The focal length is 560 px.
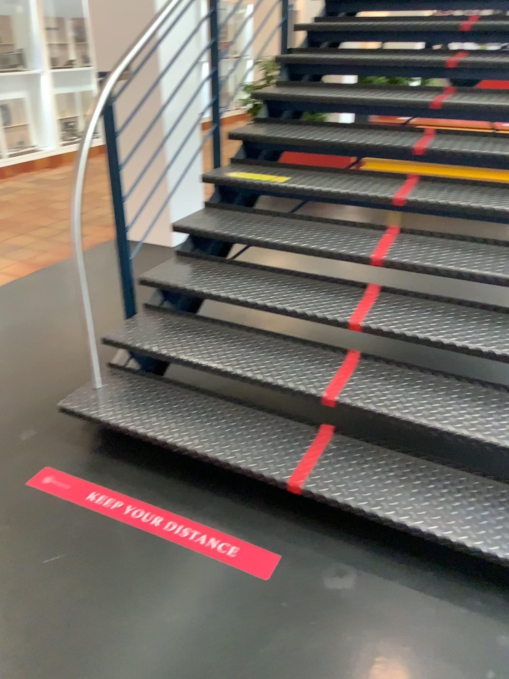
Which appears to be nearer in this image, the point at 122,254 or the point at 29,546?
the point at 29,546

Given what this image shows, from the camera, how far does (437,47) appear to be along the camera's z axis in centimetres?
321

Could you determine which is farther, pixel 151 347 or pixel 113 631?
pixel 151 347

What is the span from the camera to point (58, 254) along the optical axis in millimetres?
4457

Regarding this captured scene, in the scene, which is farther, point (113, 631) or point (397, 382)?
point (397, 382)

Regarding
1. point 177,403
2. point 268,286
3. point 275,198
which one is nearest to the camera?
point 177,403

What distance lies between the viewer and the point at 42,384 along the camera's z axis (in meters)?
2.71

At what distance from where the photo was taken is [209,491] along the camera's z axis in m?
2.06

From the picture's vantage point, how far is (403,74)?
10.3 feet

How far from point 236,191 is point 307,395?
1214 mm

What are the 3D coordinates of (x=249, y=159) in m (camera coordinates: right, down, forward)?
(-0.02, -0.96, 3.12)

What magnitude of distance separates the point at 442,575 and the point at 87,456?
137cm

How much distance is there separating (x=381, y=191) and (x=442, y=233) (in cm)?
41

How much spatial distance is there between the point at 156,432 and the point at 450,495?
41.8 inches

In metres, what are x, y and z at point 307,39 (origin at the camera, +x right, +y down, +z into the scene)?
(0.36, -1.96, 3.77)

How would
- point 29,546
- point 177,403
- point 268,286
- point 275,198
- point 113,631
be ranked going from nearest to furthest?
1. point 113,631
2. point 29,546
3. point 177,403
4. point 268,286
5. point 275,198

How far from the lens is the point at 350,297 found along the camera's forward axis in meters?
2.44

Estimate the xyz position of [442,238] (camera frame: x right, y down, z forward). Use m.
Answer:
(0.83, -0.41, 2.48)

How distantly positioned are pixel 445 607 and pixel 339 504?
0.42m

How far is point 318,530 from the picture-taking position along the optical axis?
1.89 metres

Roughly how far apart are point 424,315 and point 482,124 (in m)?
1.18

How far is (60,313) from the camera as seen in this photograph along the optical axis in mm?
3404

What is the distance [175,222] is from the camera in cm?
277
